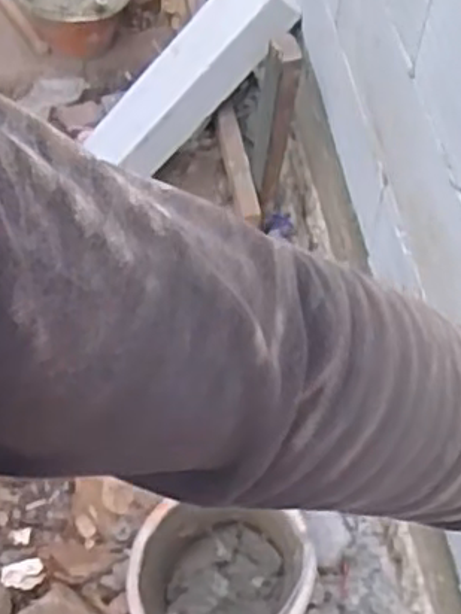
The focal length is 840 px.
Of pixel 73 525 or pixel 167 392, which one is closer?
pixel 167 392

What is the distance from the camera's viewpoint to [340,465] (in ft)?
1.16

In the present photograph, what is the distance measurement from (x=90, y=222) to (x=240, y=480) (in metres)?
0.13

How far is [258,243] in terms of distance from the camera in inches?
12.73

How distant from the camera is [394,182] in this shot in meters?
1.06

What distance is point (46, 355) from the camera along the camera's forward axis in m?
0.26

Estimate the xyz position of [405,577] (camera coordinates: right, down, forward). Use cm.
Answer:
(26.1, 39.6, 127.0)

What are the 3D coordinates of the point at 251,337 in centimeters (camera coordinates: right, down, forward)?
(0.8, 1.0, 30.3)

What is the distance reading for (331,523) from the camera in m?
1.47

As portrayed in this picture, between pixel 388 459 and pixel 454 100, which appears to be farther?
pixel 454 100

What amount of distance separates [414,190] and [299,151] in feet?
2.40

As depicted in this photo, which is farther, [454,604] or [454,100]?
[454,604]

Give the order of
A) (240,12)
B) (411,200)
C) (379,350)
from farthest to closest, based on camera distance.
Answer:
(240,12)
(411,200)
(379,350)

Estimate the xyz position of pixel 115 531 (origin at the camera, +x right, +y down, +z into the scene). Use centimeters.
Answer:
(-18.5, 36.7, 148.0)

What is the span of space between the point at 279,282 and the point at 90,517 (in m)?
1.25

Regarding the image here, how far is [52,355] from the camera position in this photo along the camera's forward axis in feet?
0.85

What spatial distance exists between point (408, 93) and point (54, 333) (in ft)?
2.65

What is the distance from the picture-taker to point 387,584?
1.35m

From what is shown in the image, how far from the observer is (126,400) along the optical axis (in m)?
0.28

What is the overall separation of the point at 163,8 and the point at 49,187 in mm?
2054

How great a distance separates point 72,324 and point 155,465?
90 millimetres

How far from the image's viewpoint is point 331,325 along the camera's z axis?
32.7cm

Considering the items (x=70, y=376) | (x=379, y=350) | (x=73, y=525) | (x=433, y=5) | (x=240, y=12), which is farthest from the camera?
(x=240, y=12)
